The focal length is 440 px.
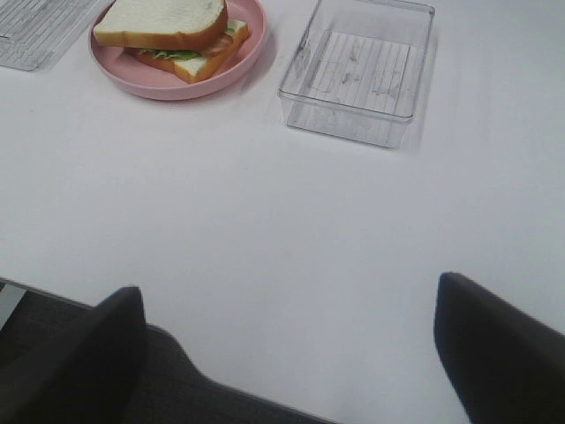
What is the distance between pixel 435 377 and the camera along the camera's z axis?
1.072 ft

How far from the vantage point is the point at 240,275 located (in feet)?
1.226

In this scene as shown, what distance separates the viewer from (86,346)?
8.8 cm

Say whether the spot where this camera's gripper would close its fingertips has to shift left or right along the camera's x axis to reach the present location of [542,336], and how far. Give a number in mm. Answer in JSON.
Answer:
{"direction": "right", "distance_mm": 50}

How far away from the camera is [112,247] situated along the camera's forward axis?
0.389 metres

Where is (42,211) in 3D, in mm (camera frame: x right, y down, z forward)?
(-221, 15, 411)

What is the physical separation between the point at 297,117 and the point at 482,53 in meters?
0.252

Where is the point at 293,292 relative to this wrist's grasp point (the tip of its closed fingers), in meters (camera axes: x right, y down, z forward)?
(0.009, 0.049, 0.244)

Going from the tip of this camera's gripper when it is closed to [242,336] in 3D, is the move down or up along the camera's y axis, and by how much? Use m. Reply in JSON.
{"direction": "down", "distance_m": 0.079}

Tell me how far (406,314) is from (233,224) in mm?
166

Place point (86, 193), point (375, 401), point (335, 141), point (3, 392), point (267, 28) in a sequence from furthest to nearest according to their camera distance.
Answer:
point (267, 28) → point (335, 141) → point (86, 193) → point (375, 401) → point (3, 392)

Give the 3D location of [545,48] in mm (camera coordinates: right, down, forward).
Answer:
(316, -177, 537)

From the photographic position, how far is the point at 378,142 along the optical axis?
44.8 centimetres

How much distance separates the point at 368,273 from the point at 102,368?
0.301 metres

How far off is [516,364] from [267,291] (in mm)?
291

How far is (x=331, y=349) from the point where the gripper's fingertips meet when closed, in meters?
0.238

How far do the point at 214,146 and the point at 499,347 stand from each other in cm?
39.1

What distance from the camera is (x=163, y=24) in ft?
1.562

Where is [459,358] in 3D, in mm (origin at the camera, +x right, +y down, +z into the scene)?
(42, 39, 106)

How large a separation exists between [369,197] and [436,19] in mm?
297

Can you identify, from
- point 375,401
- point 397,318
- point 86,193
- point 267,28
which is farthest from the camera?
point 267,28

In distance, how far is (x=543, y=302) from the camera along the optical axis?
359mm

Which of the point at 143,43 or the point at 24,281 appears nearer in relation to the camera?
the point at 24,281

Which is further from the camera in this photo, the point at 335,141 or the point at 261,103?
the point at 261,103

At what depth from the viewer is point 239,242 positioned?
39.1 cm

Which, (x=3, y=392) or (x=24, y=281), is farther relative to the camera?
(x=24, y=281)

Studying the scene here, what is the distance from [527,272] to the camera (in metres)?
0.374
